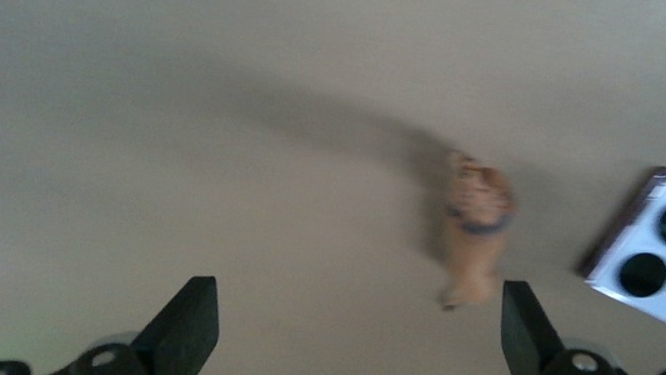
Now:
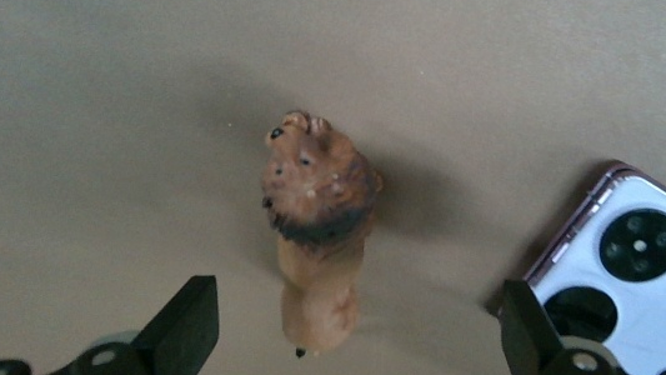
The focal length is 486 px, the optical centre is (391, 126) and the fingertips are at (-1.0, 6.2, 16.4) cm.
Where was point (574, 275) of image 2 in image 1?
[637, 245]
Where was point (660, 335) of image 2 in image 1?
out of view
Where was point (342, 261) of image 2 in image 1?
[492, 241]
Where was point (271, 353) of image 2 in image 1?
[424, 310]
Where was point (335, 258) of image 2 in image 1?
[488, 239]
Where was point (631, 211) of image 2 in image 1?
out of view
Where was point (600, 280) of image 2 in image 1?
[656, 248]
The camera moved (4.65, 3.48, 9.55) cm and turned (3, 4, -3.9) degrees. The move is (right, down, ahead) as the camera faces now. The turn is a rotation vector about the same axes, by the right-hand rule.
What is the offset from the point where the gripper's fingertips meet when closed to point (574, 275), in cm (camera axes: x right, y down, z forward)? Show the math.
Match in image 1: (637, 245)
Lens distortion: small, but there's too little parallax to triangulate reliably
Depth ≈ 19.5 cm
Right of the camera = (x − centre x) × depth / focal length = (574 − 391) × 19.5 / 486 = 7.3 cm
Down from the camera = (y − centre y) × depth / focal length = (275 − 126) × 19.5 / 486 = 6.0 cm
Offset = (right, down, depth) − fingertips = (7.3, 6.0, 19.5) − (-1.0, 6.2, 16.4) = (8.3, -0.2, 3.1) cm
Between the fingers? no
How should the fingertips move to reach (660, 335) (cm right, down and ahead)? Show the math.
Match in image 1: out of view, so can't triangulate
Depth ≈ 20.1 cm
Right of the camera ≈ 11.3 cm
Down from the camera ≈ 8.8 cm
Offset = (right, down, depth) − fingertips = (11.3, 8.8, 20.1) − (-1.0, 6.2, 16.4) = (12.3, 2.6, 3.7) cm
Between the fingers? no
